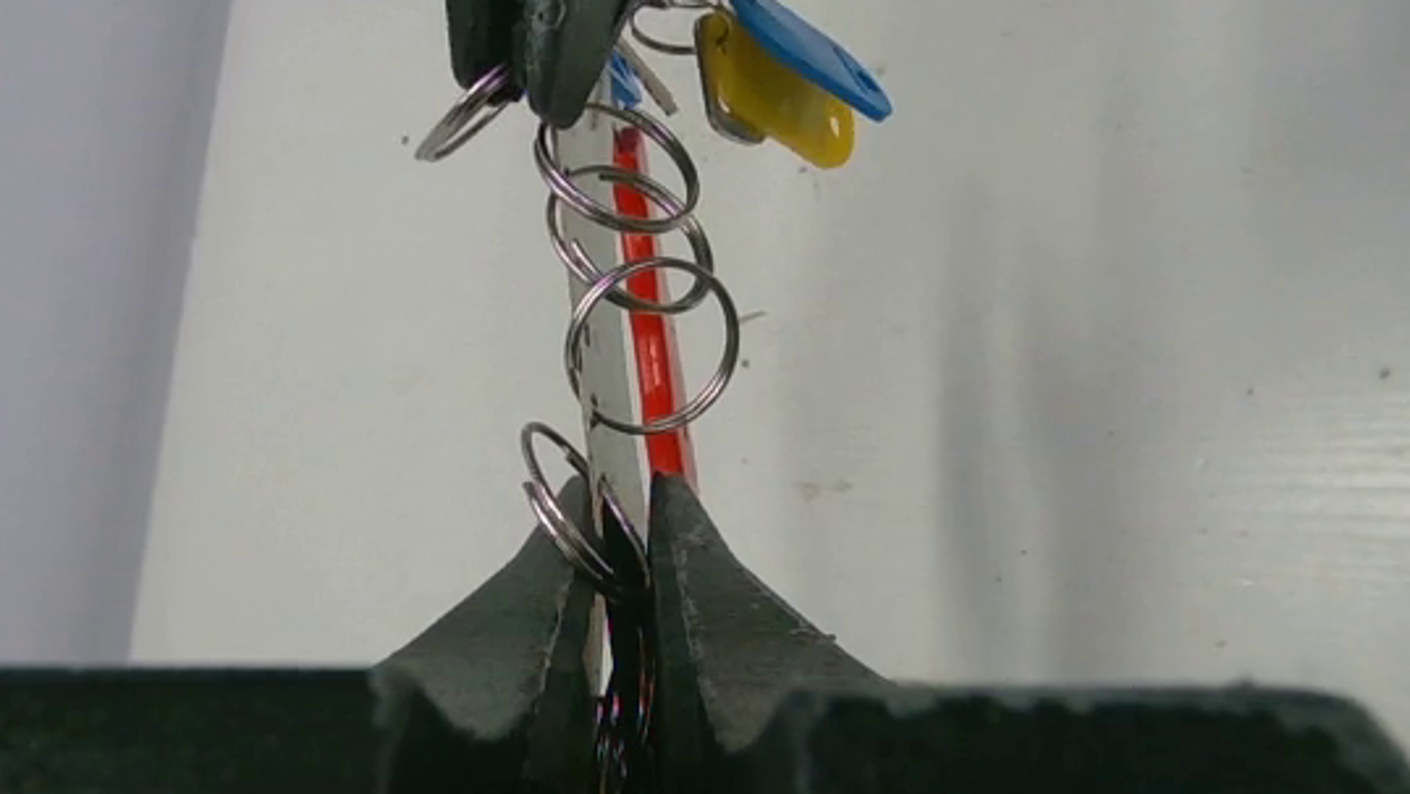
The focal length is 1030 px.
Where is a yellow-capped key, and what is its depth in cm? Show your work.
Location: (753, 98)
Edges: (740, 132), (788, 70)
Size in pixels = √((788 - 740)² + (132 - 70)²) = 78 px
True size ≈ 1.4 cm
Depth = focal length · true size / size in pixels = 1030 · 1.4 / 78 = 18.5 cm
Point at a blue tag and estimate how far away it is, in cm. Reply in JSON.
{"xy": [771, 22], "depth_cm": 17.9}
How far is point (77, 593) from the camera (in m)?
0.658
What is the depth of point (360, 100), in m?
0.578
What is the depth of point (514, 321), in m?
0.462
